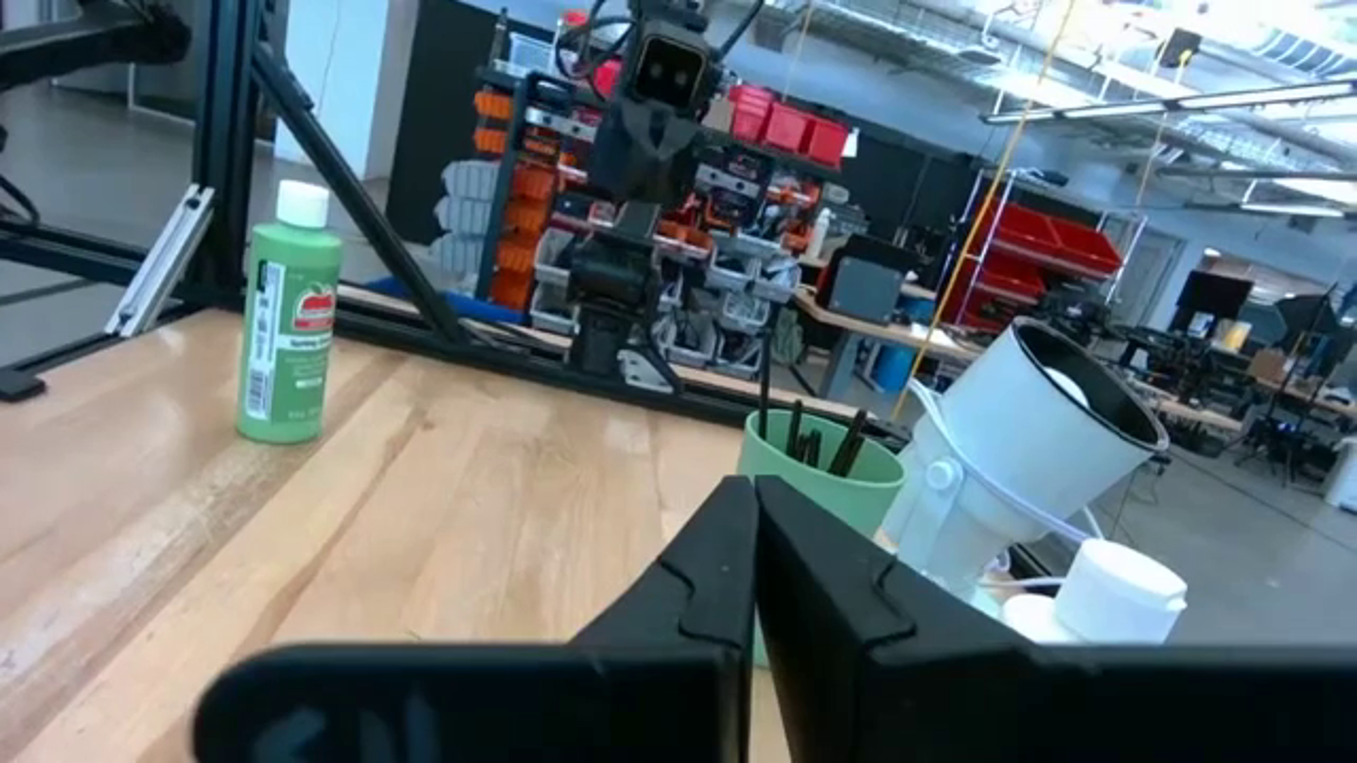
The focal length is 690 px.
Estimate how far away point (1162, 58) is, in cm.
418.0
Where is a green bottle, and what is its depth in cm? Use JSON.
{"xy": [293, 251], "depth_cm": 39.2}
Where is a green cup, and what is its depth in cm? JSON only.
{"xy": [855, 497], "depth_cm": 32.4}
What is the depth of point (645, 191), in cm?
47.3
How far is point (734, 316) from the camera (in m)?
2.239
